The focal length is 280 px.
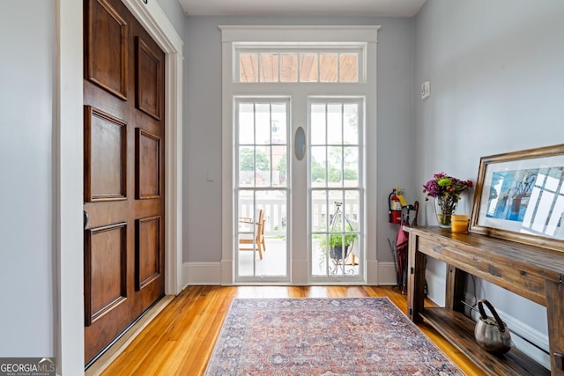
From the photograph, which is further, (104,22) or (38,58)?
(104,22)

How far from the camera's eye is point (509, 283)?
1273 mm

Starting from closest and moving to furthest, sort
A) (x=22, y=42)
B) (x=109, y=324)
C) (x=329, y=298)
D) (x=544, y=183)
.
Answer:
(x=22, y=42) < (x=544, y=183) < (x=109, y=324) < (x=329, y=298)

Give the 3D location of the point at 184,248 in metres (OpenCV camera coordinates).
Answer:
(-1.01, 0.63, 2.95)

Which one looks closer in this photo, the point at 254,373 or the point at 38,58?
the point at 38,58

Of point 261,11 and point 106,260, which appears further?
point 261,11

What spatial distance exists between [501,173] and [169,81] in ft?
9.04

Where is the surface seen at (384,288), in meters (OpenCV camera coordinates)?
(1.05, 1.03, 2.89)

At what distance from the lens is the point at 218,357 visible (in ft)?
5.58

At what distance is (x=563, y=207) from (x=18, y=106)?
7.97 feet

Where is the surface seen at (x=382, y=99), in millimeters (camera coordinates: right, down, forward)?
(1067, -931, 2992)

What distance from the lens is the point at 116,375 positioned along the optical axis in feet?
5.10

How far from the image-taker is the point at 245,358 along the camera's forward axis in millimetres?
1690

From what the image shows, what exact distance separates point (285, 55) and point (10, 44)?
2417 mm

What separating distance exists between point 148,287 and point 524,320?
2604 mm

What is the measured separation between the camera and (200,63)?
2.96 m

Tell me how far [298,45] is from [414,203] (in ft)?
6.73

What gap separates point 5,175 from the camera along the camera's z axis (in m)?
1.02

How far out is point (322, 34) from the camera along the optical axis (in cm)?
294

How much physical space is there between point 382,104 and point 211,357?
2.74 meters

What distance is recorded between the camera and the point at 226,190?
2.96 metres

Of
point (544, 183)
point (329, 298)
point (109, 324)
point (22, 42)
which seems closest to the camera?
point (22, 42)

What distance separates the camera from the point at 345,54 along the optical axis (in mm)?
3053
